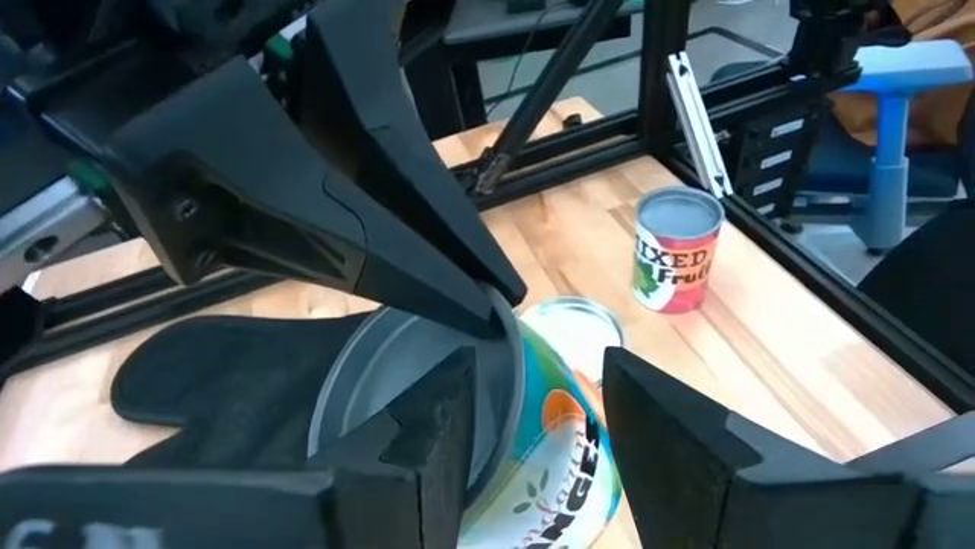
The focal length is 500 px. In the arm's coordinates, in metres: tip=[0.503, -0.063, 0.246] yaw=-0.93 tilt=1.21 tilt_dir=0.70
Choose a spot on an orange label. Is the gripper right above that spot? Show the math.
Orange label: at (533, 420)
Spot straight below the gripper: (537, 366)
Offset right in the picture ≈ -0.002 m
Offset up in the picture ≈ -0.014 m
Picture right, in the arm's axes = (cos(yaw), sin(yaw)) = (cos(-0.93), sin(-0.93)) = (0.598, -0.802)
Picture up, in the arm's axes = (-sin(yaw), cos(yaw)) = (0.802, 0.598)
Move = offset right * picture right + offset up * picture up = -0.002 * (0.598, -0.802) + (-0.014) * (0.802, 0.598) = (-0.012, -0.007) m
Goal = tip + move = (0.503, -0.063) + (-0.012, -0.007) = (0.491, -0.070) m
Length of the move = sqrt((-0.012)^2 + (-0.007)^2) = 0.014 m
Lined up (within 0.02 m)? 0.014 < 0.02, so yes
